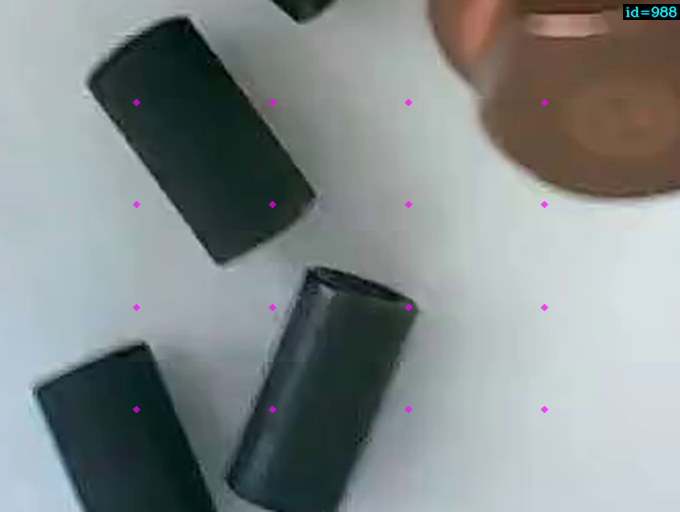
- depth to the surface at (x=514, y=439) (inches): 12
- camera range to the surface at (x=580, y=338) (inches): 12
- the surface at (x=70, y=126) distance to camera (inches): 11
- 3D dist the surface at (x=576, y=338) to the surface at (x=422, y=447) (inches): 2
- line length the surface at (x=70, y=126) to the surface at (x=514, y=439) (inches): 7
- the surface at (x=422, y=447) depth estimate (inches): 12
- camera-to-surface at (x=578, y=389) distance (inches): 12
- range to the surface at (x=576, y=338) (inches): 12
